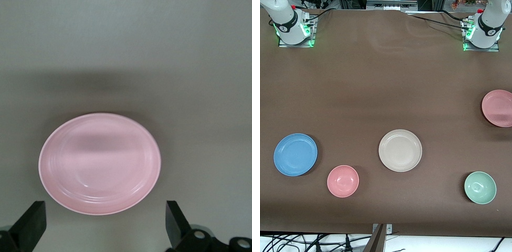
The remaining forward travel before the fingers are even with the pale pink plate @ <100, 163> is 18.7 cm.
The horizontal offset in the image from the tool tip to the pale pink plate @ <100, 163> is 2.2 cm left.
